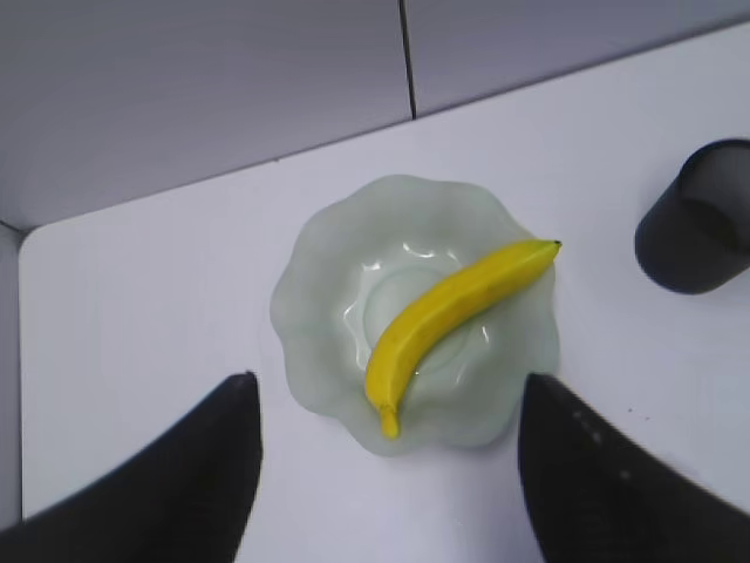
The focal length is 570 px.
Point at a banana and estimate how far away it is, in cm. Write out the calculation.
Location: (513, 266)
Endpoints: (373, 403), (515, 243)
Size in pixels = √((515 - 373)² + (403 - 243)²) = 214 px
Actual size ≈ 16.5 cm
Depth = focal length · actual size / size in pixels = 570 · 16.5 / 214 = 43.9 cm
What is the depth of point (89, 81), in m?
0.409
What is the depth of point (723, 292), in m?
0.472
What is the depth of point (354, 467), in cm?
46.5
